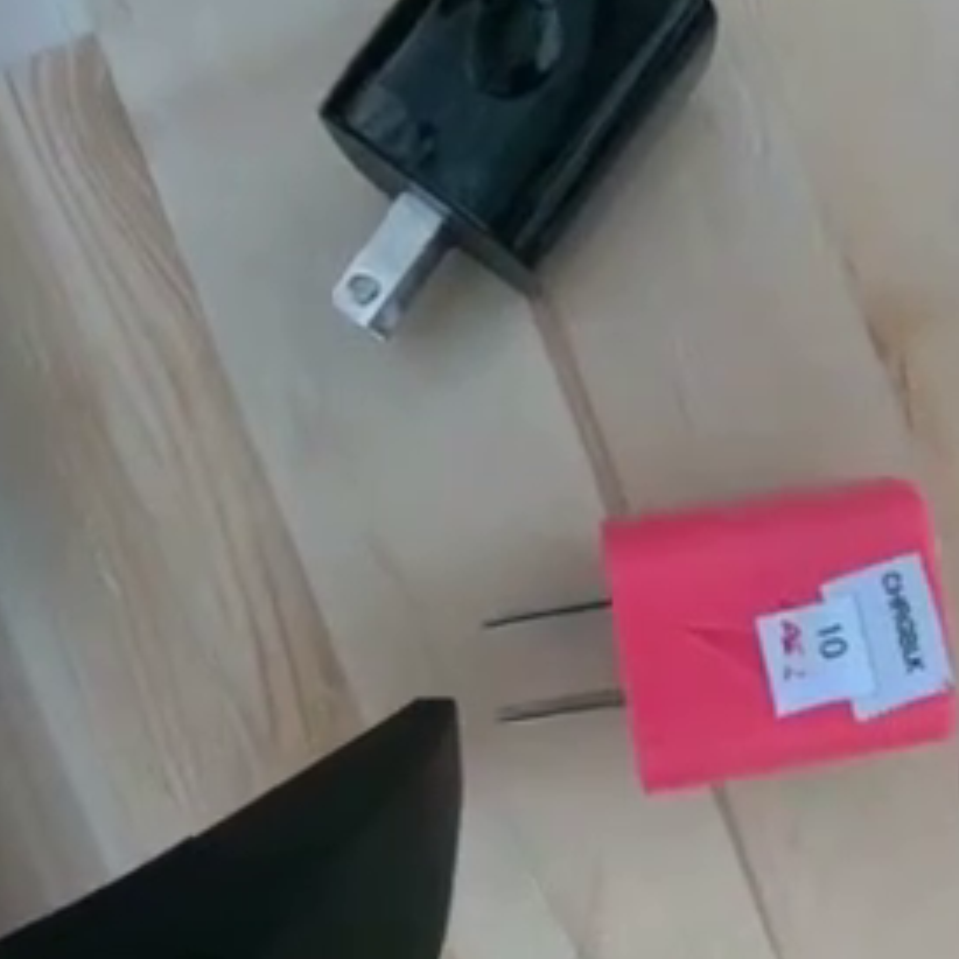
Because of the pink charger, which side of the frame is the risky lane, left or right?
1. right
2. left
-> 1
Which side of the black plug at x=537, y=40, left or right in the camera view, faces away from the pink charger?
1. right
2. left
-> 2
